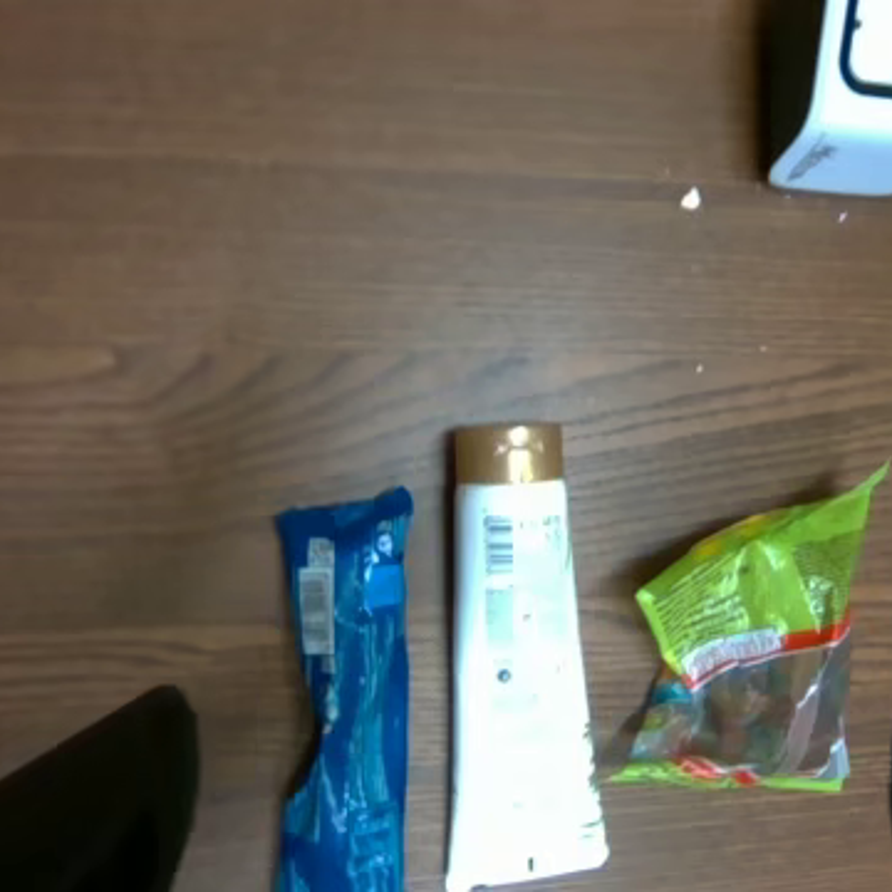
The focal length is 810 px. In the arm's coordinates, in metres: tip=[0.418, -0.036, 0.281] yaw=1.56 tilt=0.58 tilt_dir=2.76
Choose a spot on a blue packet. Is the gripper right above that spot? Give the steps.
Blue packet: at (343, 831)
Where the gripper would land: (392, 573)
Error right in the image: about -0.018 m
Error up in the image: about -0.109 m
Image right, in the arm's axes = (cos(yaw), sin(yaw)) = (cos(1.56), sin(1.56)) = (0.011, 1.000)
Image up, in the arm's axes = (-sin(yaw), cos(yaw)) = (-1.000, 0.011)
Move = error right * image right + error up * image up = -0.018 * (0.011, 1.000) + (-0.109) * (-1.000, 0.011) = (0.109, -0.019) m
Goal = tip + move = (0.418, -0.036) + (0.109, -0.019) = (0.527, -0.055) m
Distance to move = sqrt(0.109^2 + (-0.019)^2) = 0.111 m
Lined up (within 0.02 m)? 0.111 >= 0.02, so no
